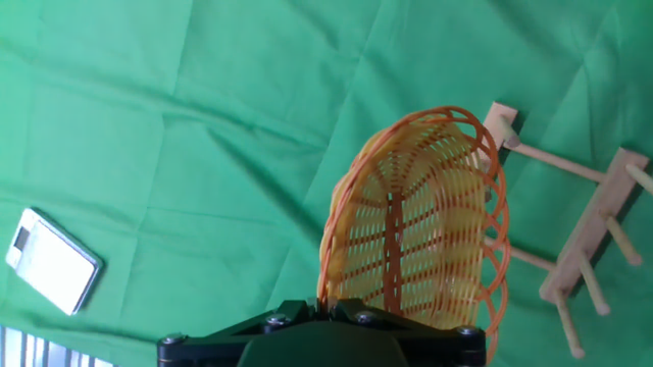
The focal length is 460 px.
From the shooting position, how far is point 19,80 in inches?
21.86

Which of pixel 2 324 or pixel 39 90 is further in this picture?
pixel 2 324

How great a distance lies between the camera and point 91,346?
2.157ft

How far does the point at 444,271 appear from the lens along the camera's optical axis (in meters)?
0.241

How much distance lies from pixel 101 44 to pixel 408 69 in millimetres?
338

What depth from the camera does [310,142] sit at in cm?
47.6

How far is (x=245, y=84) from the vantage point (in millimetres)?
477

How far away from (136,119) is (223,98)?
116mm

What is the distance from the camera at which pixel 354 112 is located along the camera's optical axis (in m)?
0.453

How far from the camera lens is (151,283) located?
592 millimetres

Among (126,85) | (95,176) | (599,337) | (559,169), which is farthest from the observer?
(95,176)

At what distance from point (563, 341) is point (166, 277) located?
45.5 cm

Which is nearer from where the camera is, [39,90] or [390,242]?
[390,242]

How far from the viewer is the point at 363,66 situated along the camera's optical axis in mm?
439

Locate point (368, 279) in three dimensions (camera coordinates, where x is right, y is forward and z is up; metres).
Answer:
(0.019, 0.226, -0.049)

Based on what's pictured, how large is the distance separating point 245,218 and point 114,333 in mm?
285

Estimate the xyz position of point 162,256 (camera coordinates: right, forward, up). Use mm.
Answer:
(-207, 574, -96)

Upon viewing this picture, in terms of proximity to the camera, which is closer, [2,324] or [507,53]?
[507,53]

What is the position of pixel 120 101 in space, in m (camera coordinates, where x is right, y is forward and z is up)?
(-0.236, 0.524, 0.088)

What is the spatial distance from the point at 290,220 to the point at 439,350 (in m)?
0.391

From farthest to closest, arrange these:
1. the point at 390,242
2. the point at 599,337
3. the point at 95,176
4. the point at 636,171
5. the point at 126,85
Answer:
the point at 95,176 > the point at 126,85 > the point at 599,337 > the point at 636,171 > the point at 390,242

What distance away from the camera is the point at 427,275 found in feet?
0.793

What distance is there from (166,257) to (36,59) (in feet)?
0.910
